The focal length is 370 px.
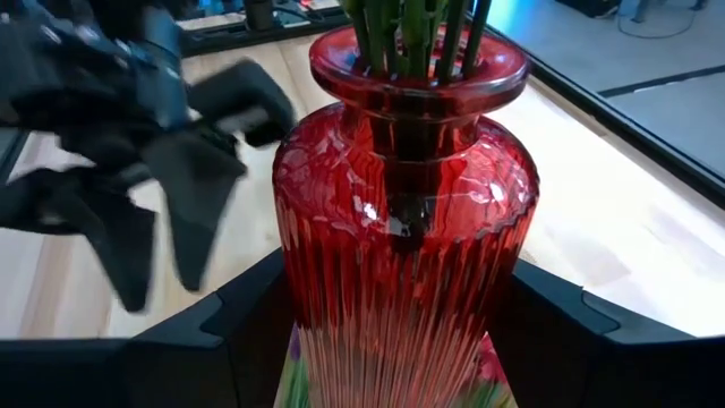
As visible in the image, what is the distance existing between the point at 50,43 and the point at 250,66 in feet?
0.27

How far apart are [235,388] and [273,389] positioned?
2.3 centimetres

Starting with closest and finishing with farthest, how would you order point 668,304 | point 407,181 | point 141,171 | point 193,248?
point 407,181 < point 193,248 < point 141,171 < point 668,304

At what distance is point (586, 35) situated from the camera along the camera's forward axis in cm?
259.5

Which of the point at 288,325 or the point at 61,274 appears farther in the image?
the point at 61,274

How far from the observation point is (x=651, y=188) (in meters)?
0.39

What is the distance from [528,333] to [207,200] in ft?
0.58

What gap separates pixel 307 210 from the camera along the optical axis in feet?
0.21

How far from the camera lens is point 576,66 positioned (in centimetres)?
230.0

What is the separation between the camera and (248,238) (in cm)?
36.3

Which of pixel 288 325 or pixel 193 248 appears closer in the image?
pixel 288 325

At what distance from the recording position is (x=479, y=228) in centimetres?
6.1

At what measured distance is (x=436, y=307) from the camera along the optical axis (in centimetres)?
6.6

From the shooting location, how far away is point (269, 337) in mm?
75

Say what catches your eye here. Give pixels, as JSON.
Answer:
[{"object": "ribbed red glass vase", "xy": [403, 249]}]

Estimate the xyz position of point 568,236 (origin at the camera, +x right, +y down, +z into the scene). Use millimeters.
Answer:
(200, 35, 353)

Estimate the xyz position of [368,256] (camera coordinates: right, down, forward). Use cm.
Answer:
(0.1, 0.9, 6.1)

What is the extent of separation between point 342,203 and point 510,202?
0.03 meters
